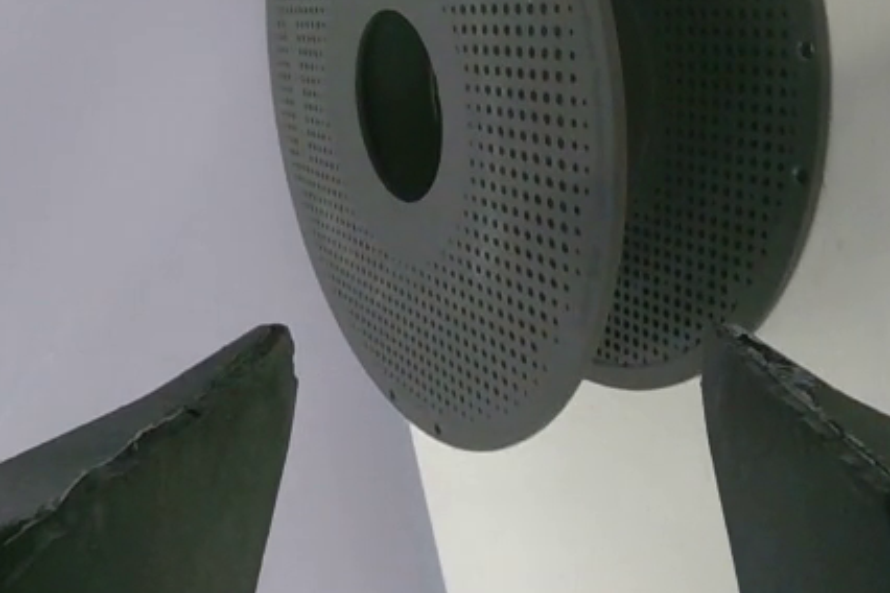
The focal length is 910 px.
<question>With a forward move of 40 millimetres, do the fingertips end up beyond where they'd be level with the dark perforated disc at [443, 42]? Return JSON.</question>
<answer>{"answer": false}</answer>
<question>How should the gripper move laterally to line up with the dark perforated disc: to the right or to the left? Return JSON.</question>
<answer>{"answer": "left"}</answer>
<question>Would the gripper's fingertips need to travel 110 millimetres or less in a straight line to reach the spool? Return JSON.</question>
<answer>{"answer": true}</answer>
